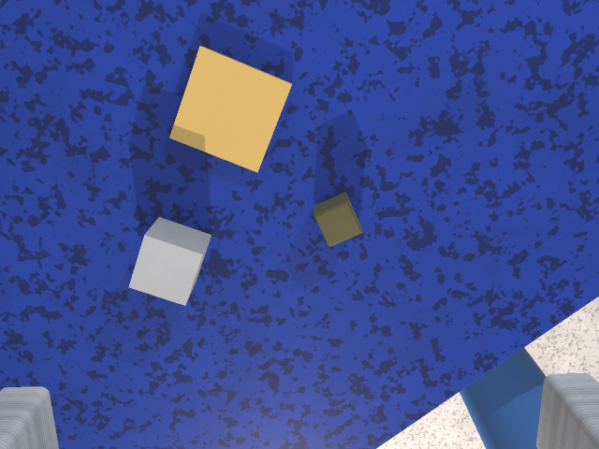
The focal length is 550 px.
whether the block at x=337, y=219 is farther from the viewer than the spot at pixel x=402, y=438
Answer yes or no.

No.

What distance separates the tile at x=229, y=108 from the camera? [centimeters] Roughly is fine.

30 centimeters.

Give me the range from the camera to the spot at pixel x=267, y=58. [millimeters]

299 millimeters.

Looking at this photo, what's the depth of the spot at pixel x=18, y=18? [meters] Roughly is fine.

0.29 meters.

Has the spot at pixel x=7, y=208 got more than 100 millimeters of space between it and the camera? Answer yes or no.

Yes.

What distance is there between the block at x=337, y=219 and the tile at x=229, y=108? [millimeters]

85 millimeters.

